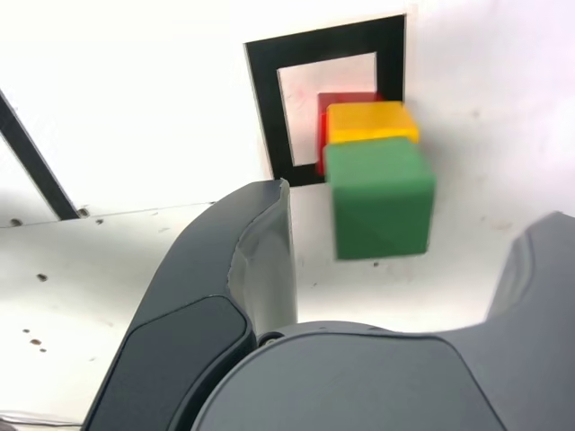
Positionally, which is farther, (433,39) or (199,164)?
(199,164)

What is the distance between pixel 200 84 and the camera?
0.23 metres

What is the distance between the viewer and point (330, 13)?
0.20m

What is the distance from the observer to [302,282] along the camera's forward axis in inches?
13.04

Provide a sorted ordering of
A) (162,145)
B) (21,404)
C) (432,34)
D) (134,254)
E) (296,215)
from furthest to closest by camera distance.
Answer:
(21,404) → (134,254) → (296,215) → (162,145) → (432,34)

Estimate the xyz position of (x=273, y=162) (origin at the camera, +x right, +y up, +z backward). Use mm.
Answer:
(-8, 40, -261)

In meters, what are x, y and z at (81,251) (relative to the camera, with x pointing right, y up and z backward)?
(-0.186, -0.033, -0.319)

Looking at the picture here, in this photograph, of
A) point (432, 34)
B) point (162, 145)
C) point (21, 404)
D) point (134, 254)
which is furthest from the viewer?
point (21, 404)

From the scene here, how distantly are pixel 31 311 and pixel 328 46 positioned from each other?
39.3 centimetres

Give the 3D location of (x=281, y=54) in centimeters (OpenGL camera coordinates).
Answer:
(-0.2, 10.1, -21.8)

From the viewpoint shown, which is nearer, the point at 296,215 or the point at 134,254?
the point at 296,215

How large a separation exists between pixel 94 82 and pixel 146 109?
3.6cm

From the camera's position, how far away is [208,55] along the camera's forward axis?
8.63 inches

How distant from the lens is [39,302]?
0.36 metres

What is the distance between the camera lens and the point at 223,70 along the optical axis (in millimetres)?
224

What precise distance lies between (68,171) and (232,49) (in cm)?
16.0

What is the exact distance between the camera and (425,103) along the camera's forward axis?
0.762 ft

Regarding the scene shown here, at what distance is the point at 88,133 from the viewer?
252 millimetres

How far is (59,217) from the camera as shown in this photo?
11.68 inches

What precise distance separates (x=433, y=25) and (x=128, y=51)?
0.616 feet

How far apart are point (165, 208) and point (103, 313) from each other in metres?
0.17

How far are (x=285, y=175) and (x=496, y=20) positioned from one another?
16.2cm
